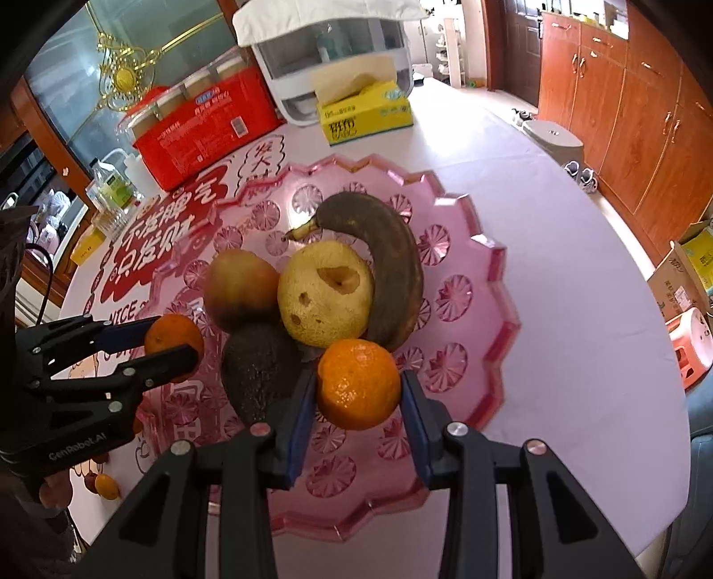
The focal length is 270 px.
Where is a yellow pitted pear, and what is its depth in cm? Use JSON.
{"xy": [321, 293], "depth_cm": 15.7}
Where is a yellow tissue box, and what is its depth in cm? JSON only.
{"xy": [364, 113], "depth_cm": 31.2}
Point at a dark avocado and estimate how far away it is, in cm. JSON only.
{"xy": [259, 373], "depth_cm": 14.9}
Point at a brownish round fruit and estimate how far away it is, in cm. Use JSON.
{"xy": [240, 289], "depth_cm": 16.8}
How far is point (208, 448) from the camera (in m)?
0.068
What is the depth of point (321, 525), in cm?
9.1
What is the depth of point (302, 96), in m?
0.355
